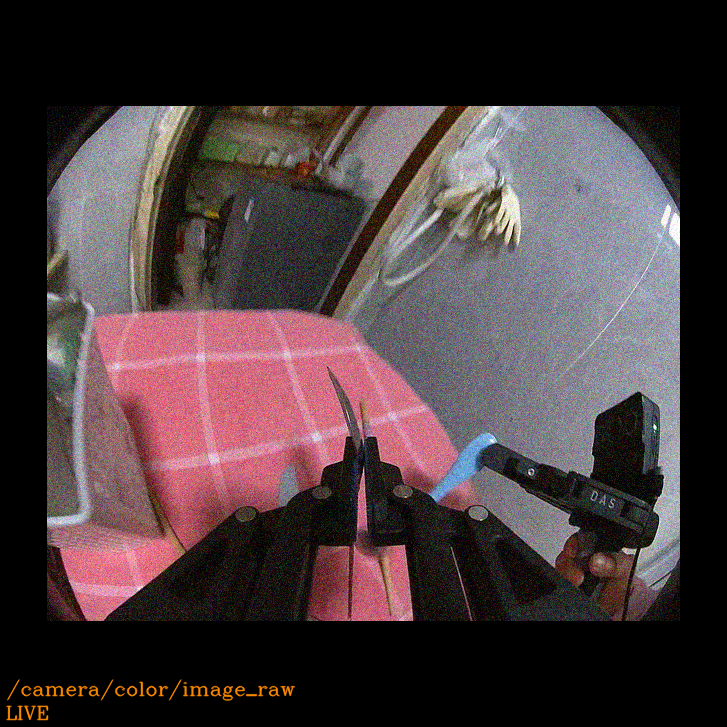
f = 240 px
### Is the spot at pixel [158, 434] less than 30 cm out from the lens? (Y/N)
Y

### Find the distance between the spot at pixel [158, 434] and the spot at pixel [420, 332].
77.4 cm

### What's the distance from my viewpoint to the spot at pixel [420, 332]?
79.7 cm

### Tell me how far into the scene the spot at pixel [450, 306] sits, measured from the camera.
69.5 cm

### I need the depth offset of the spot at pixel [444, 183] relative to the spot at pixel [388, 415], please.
21.2 cm

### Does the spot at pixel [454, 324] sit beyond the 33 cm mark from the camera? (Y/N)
Y

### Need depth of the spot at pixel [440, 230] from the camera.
63.3 cm

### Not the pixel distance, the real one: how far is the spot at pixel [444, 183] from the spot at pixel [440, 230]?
16.2 cm

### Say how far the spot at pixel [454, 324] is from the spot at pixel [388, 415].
52.1 cm

